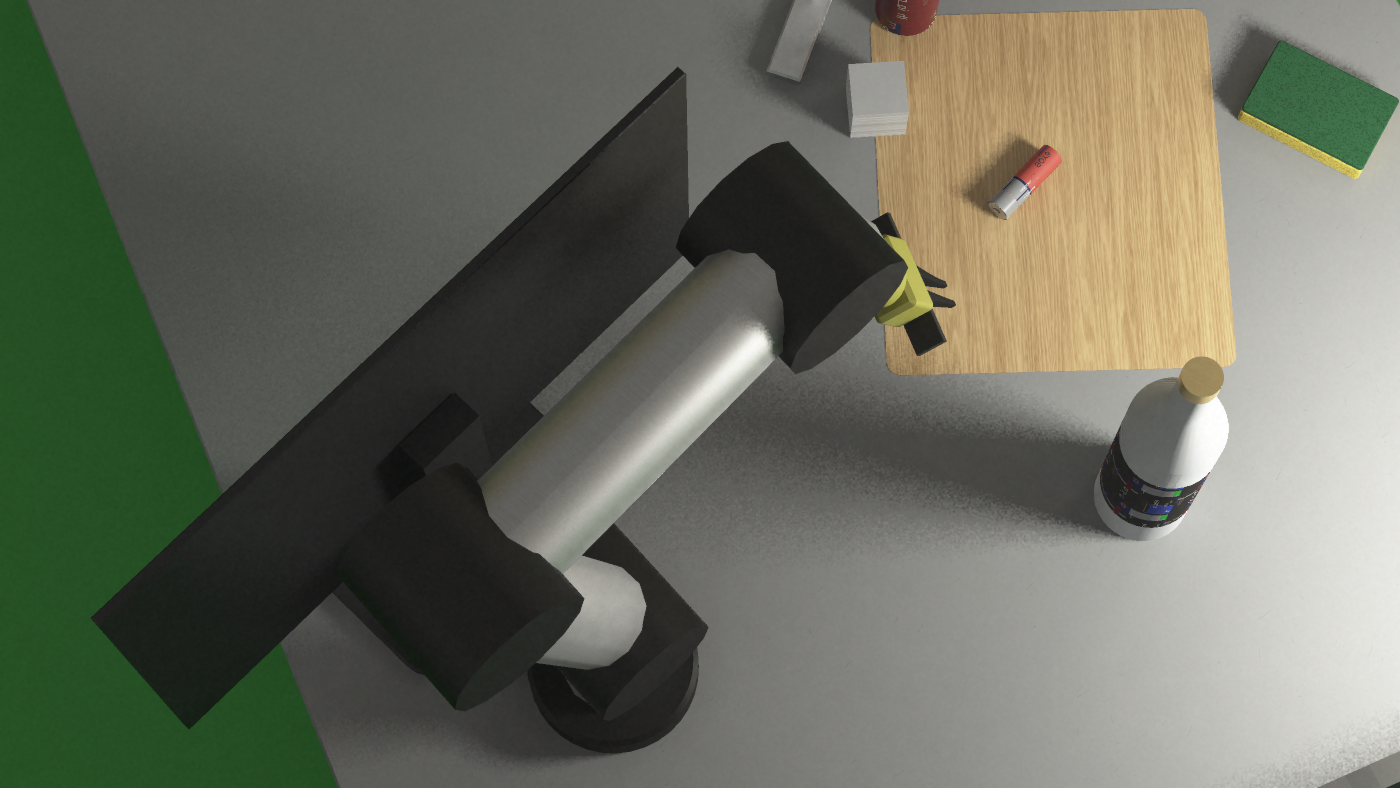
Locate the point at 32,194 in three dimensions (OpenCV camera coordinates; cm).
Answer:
(-71.5, -21.4, 304.7)

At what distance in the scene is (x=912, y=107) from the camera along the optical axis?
238.8 cm

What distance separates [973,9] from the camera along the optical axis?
7.929ft

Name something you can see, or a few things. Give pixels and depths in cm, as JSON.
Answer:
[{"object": "battery", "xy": [1024, 182], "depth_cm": 234.4}, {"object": "monitor", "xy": [410, 414], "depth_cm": 198.0}]

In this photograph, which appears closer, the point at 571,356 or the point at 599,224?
the point at 599,224

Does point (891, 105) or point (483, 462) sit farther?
point (891, 105)

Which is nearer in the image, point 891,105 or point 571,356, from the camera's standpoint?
point 571,356

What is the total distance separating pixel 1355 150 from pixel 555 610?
97.0 centimetres

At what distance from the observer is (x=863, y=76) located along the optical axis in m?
2.347

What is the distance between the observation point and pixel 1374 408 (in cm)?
230.5

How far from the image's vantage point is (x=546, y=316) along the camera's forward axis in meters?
2.062

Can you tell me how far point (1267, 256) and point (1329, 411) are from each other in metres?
0.141

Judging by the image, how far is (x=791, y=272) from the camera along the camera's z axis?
1777 mm

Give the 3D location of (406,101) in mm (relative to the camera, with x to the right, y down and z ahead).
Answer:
(-247, -246, 2392)

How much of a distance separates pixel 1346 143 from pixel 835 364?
463 mm

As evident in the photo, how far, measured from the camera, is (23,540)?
292.7cm

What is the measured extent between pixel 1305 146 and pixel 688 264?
0.522 m

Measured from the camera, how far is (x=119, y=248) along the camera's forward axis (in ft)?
9.931
